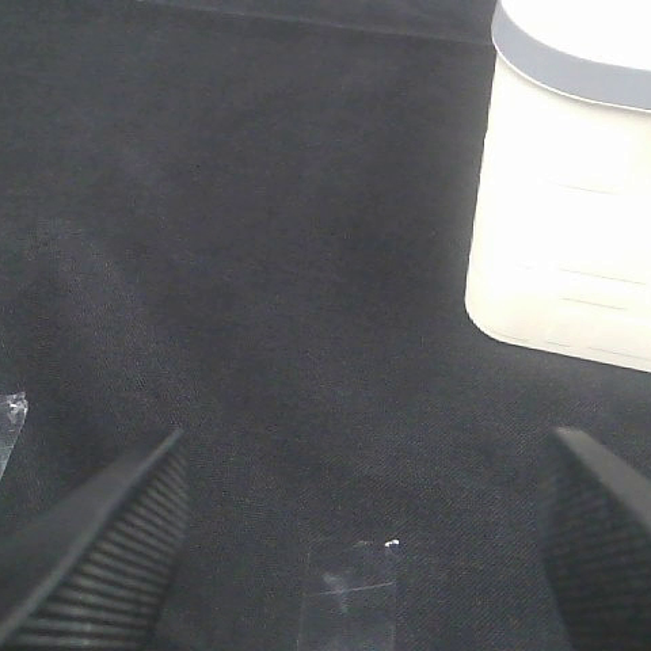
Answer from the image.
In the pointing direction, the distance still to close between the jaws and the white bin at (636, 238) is 8.8 inches.
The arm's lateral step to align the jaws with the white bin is 5.5 inches to the right.
